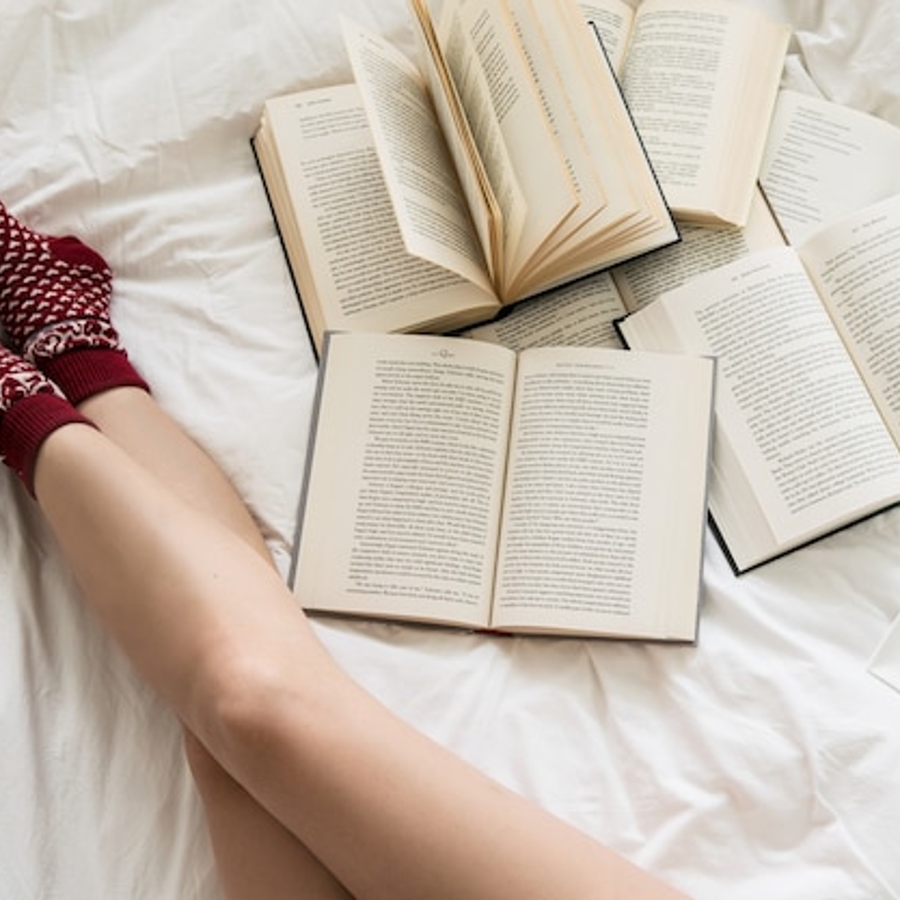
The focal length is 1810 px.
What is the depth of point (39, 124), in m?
1.446
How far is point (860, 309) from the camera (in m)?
1.392
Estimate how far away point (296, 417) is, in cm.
137.9
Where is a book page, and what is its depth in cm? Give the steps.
Location: (778, 404)
Edges: (721, 268), (829, 529)
Apparent size = sqrt((829 - 721)^2 + (529 - 268)^2) = 282 px
Real size: about 21.4 cm
Depth = focal length * real size / apparent size = 1810 * 21.4 / 282 = 137.4 cm
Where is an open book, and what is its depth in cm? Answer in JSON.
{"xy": [868, 365], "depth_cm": 138.5}
